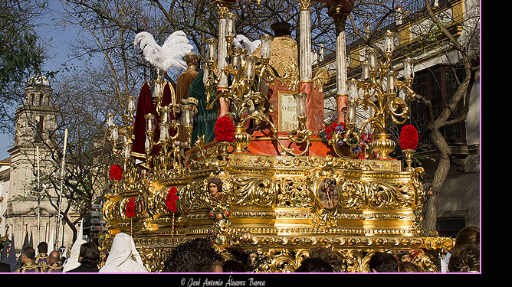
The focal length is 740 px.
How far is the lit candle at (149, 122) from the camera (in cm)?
1428.9
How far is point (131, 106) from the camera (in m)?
15.750
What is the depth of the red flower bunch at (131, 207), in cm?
1446.9
